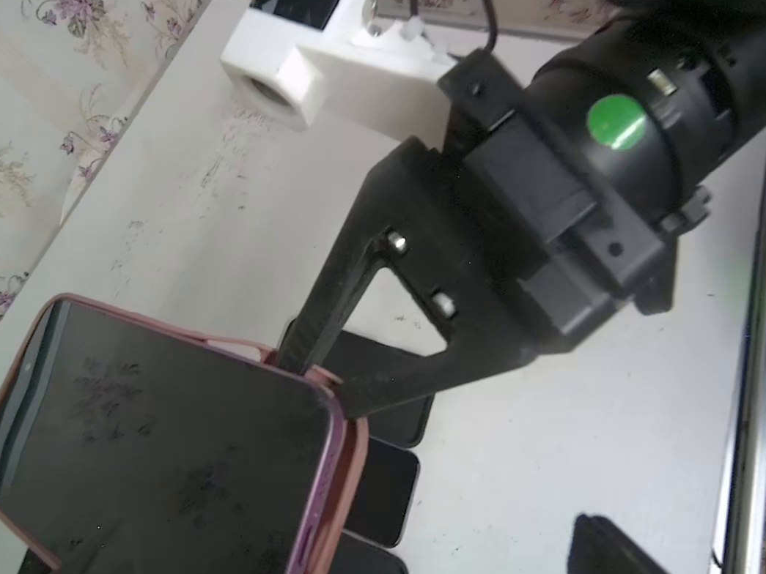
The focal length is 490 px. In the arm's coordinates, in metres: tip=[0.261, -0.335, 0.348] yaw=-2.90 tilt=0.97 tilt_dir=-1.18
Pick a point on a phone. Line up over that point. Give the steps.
Phone: at (144, 428)
Where the gripper would land: (449, 542)
Error right in the picture ≈ -0.074 m
Error up in the picture ≈ 0.030 m
Picture right, in the arm's axes = (cos(yaw), sin(yaw)) = (cos(-2.90), sin(-2.90)) = (-0.971, -0.239)
Picture up, in the arm's axes = (-sin(yaw), cos(yaw)) = (0.239, -0.971)
Move = error right × picture right + error up × picture up = -0.074 × (-0.971, -0.239) + 0.030 × (0.239, -0.971) = (0.079, -0.011) m
New position = tip + move = (0.261, -0.335) + (0.079, -0.011) = (0.340, -0.346) m
Distance to move = √(0.079² + (-0.011)²) = 0.080 m
Lined up before moving (within 0.02 m)? 0.080 ≥ 0.02, so no
